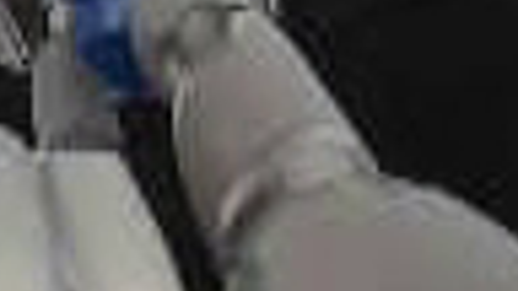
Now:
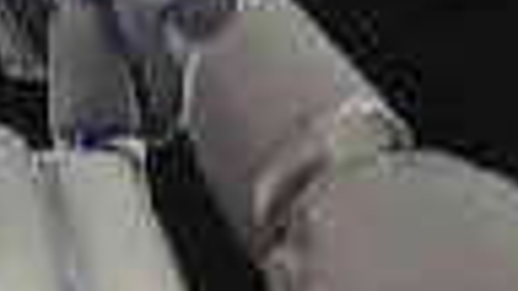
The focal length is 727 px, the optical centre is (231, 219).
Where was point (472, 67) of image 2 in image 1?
[477, 87]
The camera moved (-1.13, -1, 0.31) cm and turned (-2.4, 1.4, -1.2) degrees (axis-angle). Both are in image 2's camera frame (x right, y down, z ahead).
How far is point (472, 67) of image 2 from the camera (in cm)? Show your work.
In image 1: (477, 87)
Lens distortion: too large to triangulate
Depth by eye ≈ 92.9 cm
